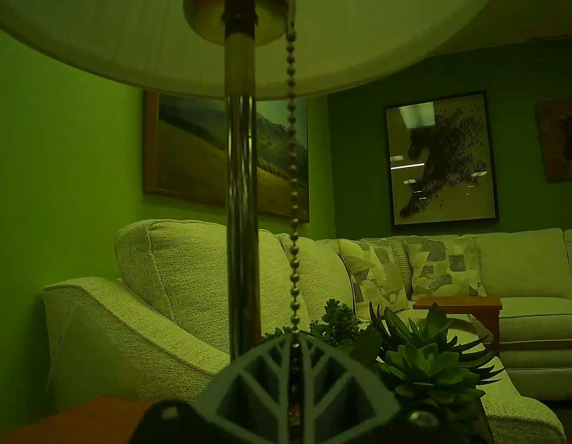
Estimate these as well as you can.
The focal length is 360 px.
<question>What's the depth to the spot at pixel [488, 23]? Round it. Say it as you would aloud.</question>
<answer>Two hundred thirty-five centimetres</answer>
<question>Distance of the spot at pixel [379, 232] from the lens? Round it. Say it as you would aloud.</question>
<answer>Two hundred eighty-seven centimetres</answer>
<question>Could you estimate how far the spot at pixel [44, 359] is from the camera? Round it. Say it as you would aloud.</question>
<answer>Seventy-three centimetres</answer>
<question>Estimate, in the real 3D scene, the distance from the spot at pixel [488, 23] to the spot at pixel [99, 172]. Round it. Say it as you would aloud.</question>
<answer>Two hundred seventy-four centimetres</answer>
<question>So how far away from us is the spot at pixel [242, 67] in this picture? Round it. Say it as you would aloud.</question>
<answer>Fourteen centimetres</answer>
